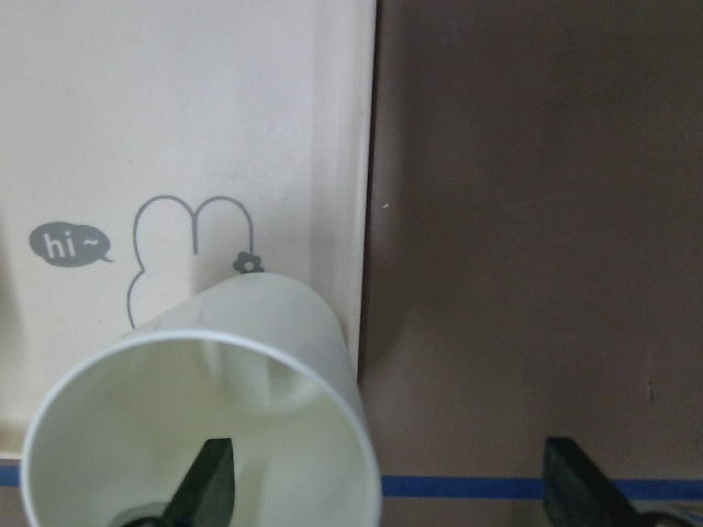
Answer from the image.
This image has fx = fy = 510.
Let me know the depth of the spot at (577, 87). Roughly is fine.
~17 cm
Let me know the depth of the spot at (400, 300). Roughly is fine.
~19 cm
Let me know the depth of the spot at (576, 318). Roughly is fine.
~19 cm
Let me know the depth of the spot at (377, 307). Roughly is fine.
~19 cm
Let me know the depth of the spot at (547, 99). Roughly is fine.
~17 cm
